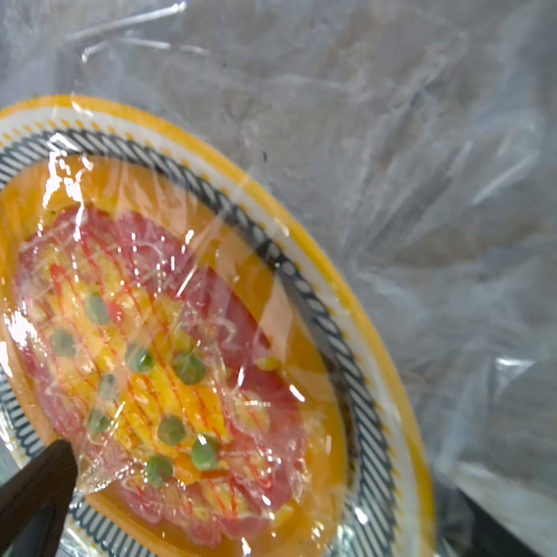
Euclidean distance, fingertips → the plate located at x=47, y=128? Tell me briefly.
4.5 inches.
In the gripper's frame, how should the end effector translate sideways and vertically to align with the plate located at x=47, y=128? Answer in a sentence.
Move the gripper 2.4 inches left and 3.3 inches up.
